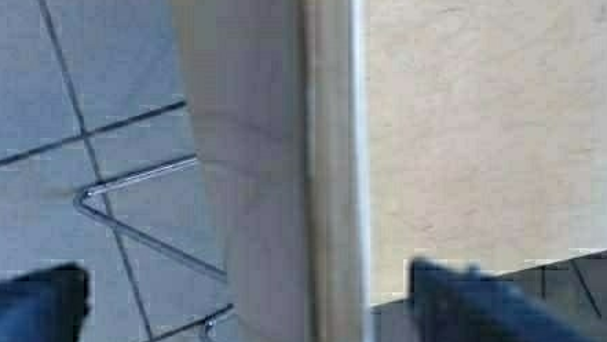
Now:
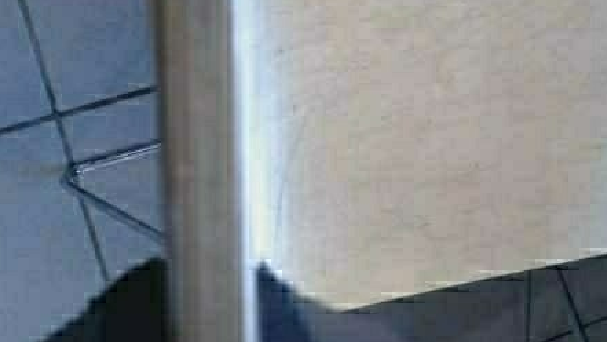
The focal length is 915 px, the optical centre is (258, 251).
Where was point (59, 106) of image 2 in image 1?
[87, 127]
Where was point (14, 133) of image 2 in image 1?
[47, 151]
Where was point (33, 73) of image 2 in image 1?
[64, 94]
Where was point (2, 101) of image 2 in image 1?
[35, 121]
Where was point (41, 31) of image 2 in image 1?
[72, 53]
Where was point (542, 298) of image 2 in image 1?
[555, 297]
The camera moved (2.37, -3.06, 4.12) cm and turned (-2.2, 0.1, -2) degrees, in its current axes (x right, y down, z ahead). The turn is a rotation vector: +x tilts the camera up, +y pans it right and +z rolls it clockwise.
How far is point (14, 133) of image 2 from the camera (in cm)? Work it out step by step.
In image 1: (47, 151)
Lens distortion: small
Corrected for the turn = (47, 151) rotated by (2.2, -0.1, 2) degrees = (48, 108)
Shift in x = 48 − 14 = 34 px
Pixels from centre = 48 − 258 = -210 px
Depth = (focal length × move right − pixels from centre × move ahead) ÷ shift = (915 × 2.37 − (-210) × 4.12) ÷ 34 = (2168.55 − (-865.2)) ÷ 34 = 3033.75 ÷ 34 = 89.2 cm
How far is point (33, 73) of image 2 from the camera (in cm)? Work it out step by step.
In image 1: (64, 94)
Lens distortion: small
Corrected for the turn = (64, 94) rotated by (2.2, -0.1, 2) degrees = (67, 51)
Shift in x = 67 − 33 = 34 px
Pixels from centre = 67 − 258 = -191 px
Depth = (focal length × move right − pixels from centre × move ahead) ÷ shift = (915 × 2.37 − (-191) × 4.12) ÷ 34 = (2168.55 − (-786.92)) ÷ 34 = 2955.47 ÷ 34 = 86.9 cm
